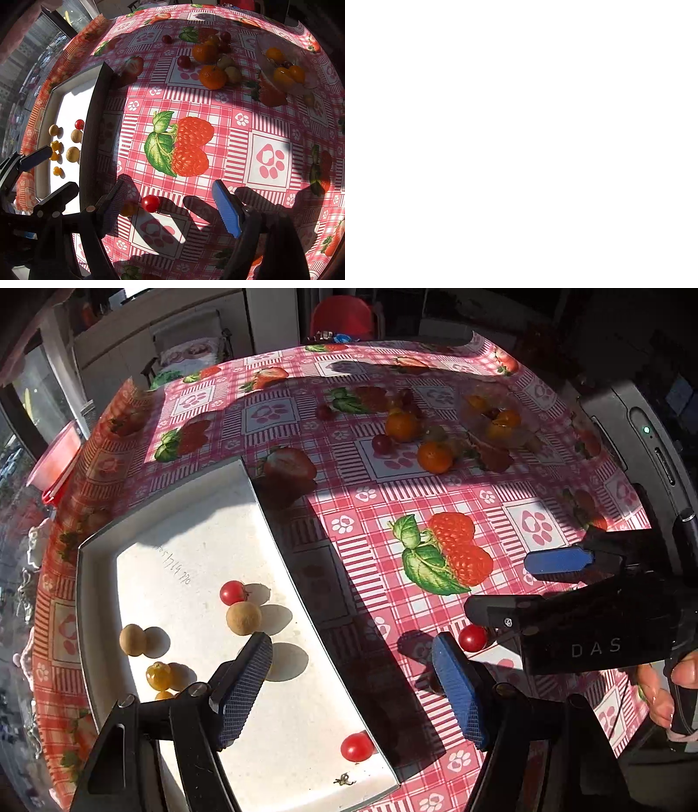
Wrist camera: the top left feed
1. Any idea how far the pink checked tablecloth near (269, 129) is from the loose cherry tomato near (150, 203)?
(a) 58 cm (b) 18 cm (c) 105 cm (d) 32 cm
b
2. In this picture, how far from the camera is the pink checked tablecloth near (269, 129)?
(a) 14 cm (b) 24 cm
a
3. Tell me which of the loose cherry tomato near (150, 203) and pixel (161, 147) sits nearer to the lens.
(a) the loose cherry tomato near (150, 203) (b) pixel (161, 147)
a
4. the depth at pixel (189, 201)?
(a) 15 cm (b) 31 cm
a
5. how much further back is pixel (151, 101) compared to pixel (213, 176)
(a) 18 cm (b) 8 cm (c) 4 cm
c
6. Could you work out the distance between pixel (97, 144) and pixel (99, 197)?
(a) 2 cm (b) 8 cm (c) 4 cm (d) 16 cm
b
